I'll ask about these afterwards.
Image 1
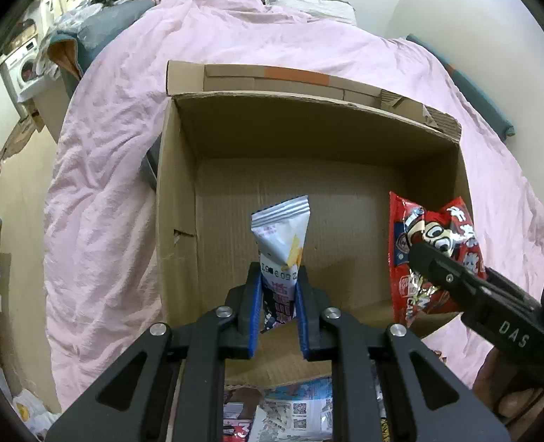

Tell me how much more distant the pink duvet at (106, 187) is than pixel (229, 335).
14.4 centimeters
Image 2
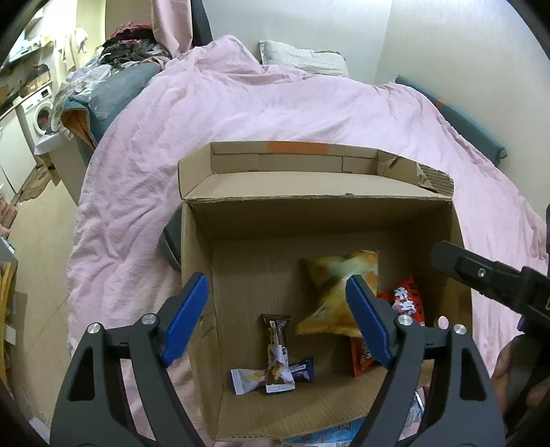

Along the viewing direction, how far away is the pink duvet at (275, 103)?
64.0 centimeters
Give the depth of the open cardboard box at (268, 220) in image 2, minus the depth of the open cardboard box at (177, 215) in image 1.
5.1 centimeters
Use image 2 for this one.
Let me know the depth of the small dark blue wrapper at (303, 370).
18.2 centimeters
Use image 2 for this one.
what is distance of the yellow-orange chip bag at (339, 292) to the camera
17.9 centimeters
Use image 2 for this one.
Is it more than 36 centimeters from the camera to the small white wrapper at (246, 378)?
Nope
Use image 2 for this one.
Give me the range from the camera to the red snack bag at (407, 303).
18.6 centimeters
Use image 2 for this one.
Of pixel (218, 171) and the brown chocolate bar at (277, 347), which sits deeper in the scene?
Pixel (218, 171)
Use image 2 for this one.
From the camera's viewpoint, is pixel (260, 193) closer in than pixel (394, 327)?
Nope
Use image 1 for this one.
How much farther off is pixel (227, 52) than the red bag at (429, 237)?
25.1 centimeters
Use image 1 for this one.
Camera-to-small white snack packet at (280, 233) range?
9.3 centimeters
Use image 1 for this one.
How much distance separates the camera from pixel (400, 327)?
6.3 centimeters
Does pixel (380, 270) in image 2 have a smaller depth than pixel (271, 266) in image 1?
Nope
